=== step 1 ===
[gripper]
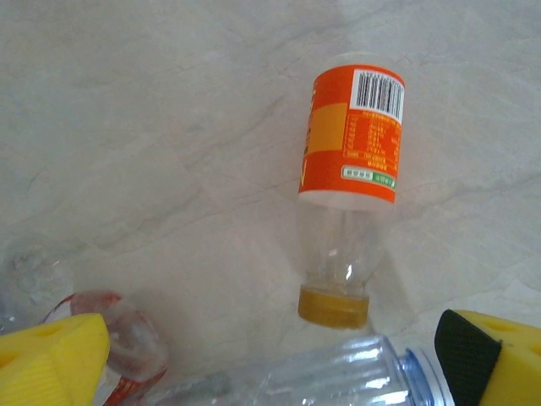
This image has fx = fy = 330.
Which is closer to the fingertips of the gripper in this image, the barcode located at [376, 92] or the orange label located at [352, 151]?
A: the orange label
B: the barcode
A: the orange label
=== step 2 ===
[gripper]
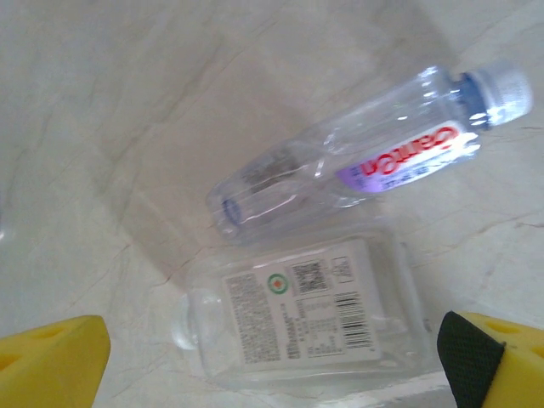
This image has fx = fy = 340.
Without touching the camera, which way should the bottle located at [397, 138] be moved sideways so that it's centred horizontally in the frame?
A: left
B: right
A: left
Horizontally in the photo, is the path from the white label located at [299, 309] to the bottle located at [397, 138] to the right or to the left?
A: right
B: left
A: right
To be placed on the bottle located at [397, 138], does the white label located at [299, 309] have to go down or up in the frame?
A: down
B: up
B: up
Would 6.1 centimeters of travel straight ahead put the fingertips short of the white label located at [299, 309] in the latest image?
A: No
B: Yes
B: Yes
